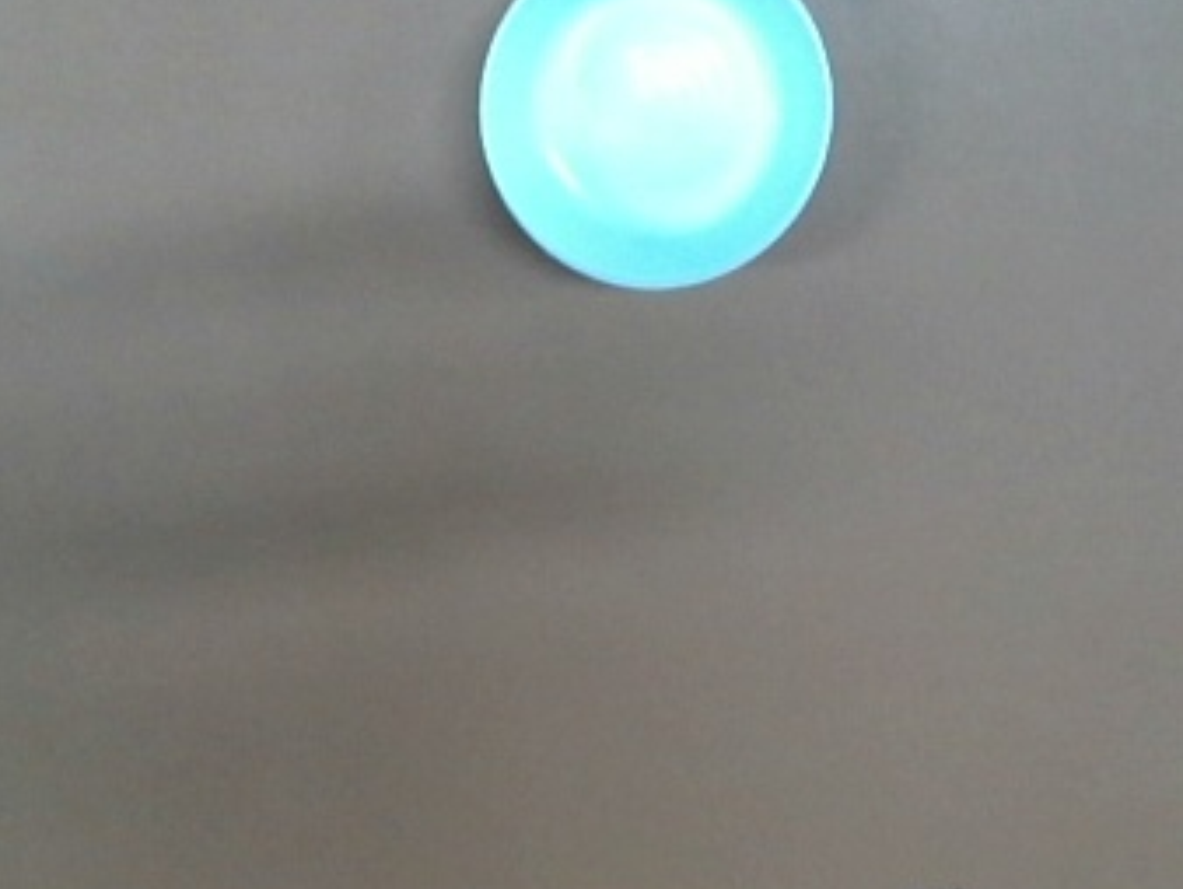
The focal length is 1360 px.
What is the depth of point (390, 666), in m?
0.569
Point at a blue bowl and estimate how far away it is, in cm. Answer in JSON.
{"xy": [656, 106], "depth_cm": 49.7}
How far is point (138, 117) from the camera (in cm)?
51.4
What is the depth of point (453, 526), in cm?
55.1
